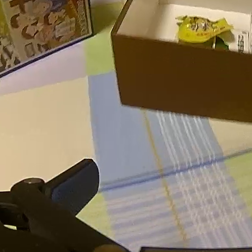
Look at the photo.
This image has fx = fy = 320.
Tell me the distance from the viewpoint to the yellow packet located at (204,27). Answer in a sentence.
Along the camera's viewing axis, the yellow packet located at (204,27) is 44.0 centimetres out.

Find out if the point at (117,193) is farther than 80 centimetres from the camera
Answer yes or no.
No.

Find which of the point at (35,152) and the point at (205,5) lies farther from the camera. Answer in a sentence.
Of the point at (35,152) and the point at (205,5), the more distant from the viewpoint is the point at (205,5).

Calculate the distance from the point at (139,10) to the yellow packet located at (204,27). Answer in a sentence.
The distance separating the point at (139,10) and the yellow packet located at (204,27) is roughly 10.1 centimetres.

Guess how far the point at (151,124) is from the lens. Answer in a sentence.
The distance between the camera and the point at (151,124) comes out to 39.7 centimetres.

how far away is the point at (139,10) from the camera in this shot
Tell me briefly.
The depth of the point at (139,10) is 42.2 centimetres.

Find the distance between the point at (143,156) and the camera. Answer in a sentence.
From where the picture was taken, the point at (143,156) is about 37.2 centimetres away.

